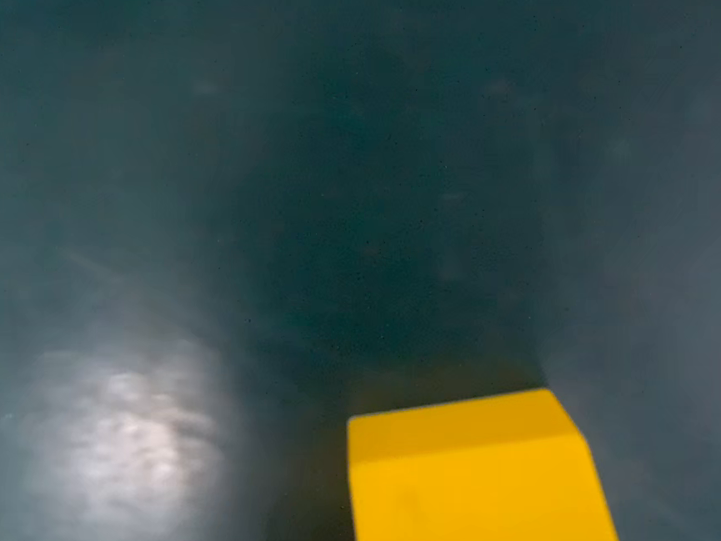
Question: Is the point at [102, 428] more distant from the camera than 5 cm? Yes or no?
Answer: Yes.

